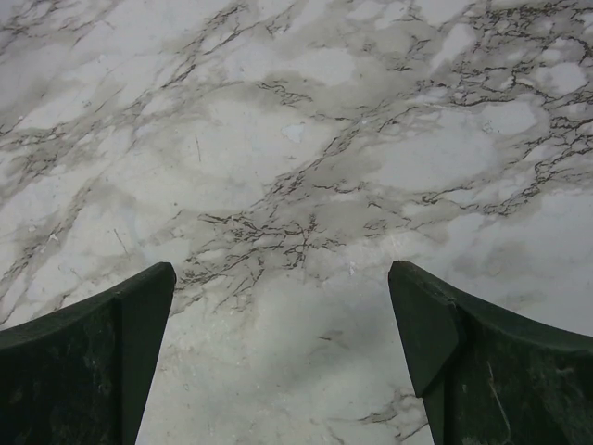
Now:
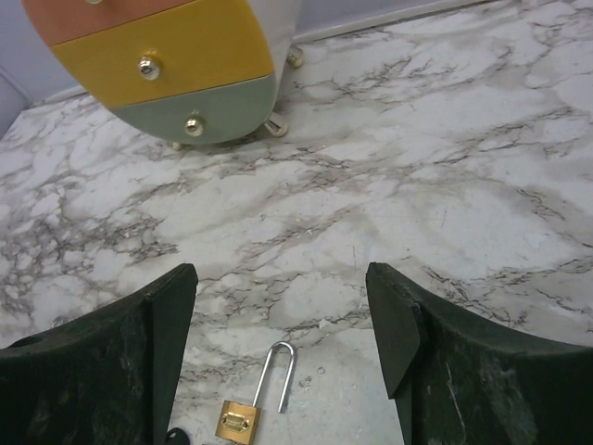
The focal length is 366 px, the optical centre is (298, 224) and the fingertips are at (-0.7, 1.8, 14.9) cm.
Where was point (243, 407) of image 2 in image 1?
out of view
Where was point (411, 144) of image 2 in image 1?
[128, 73]
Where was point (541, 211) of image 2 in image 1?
[288, 100]
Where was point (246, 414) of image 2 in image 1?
out of view
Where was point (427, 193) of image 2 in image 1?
[169, 127]
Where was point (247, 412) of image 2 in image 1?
out of view
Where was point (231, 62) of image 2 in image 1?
out of view
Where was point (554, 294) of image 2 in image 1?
[330, 183]
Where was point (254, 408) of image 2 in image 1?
out of view
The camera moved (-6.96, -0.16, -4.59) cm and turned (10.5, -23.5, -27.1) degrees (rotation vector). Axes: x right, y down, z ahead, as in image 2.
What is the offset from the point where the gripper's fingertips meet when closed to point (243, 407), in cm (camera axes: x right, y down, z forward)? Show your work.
In image 1: out of view, so can't triangulate
Depth ≈ 28.4 cm
Right of the camera = (x - centre x) × depth / focal length = (243 - 298) × 28.4 / 366 = -4.3 cm
Down from the camera = (y - centre y) × depth / focal length = (407 - 224) × 28.4 / 366 = 14.2 cm
From the fingertips = (right, down, depth) - fingertips = (-4.3, 14.2, 28.4) - (-0.7, 1.8, 14.9) = (-3.6, 12.4, 13.5) cm
Is that point where the fingertips would close? no
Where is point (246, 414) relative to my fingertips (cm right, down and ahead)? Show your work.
In image 1: out of view, so can't triangulate
Depth ≈ 28.0 cm
Right of the camera ≈ -4.0 cm
Down from the camera ≈ 14.7 cm
From the fingertips = (right, down, depth) - fingertips = (-4.0, 14.7, 28.0) - (-0.7, 1.8, 14.9) = (-3.3, 12.9, 13.1) cm
Is that point where the fingertips would close? no
